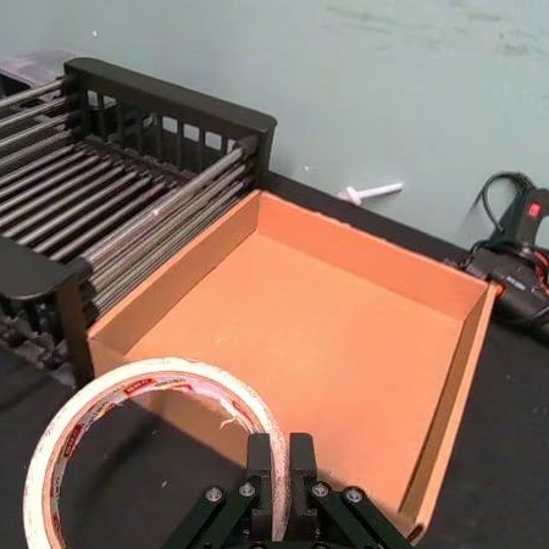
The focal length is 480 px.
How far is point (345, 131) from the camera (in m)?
0.46
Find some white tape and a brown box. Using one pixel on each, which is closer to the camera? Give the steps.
White tape: pixel (177, 375), depth ≈ 19.7 cm
Brown box: pixel (355, 334), depth ≈ 34.6 cm
Comparison: 19.7 < 34.6
Closer to the camera: white tape
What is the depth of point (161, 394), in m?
0.26
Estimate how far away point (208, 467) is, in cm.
26.0
